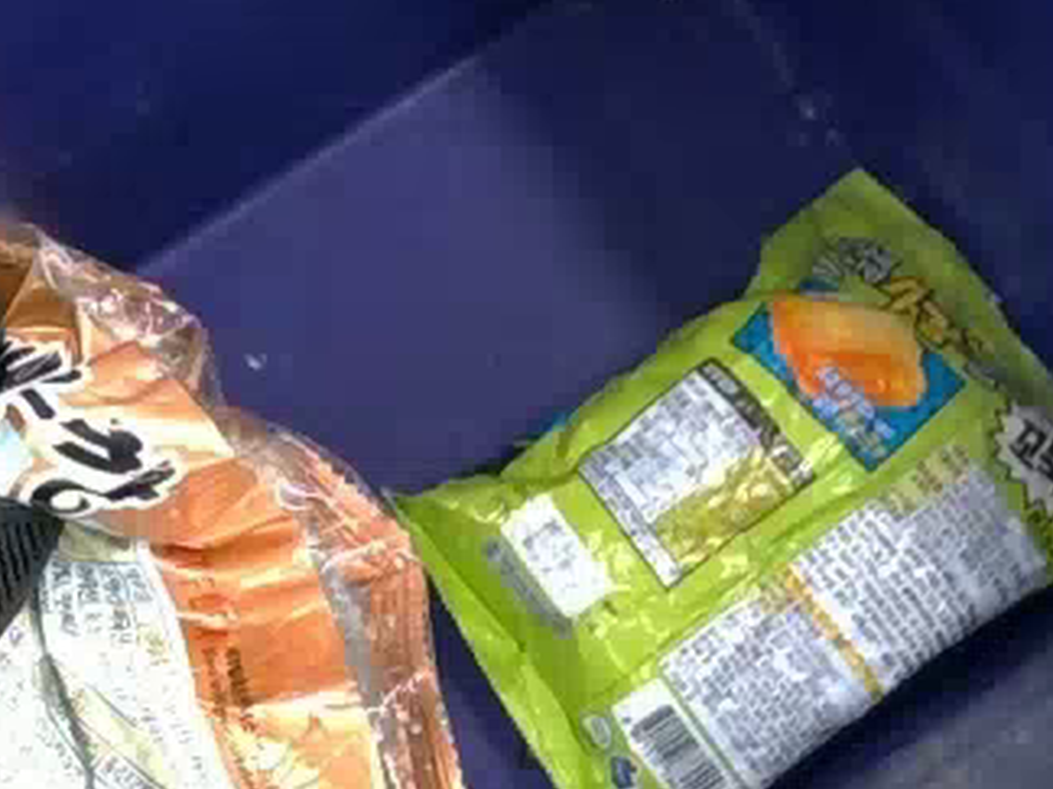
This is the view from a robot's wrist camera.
Measured along its longest side, the green snack bag located at (807, 524) is about 13.7 centimeters.
The green snack bag located at (807, 524) is approximately 8.4 centimeters in width.
The distance between the lens and the green snack bag located at (807, 524) is 25.9 centimeters.
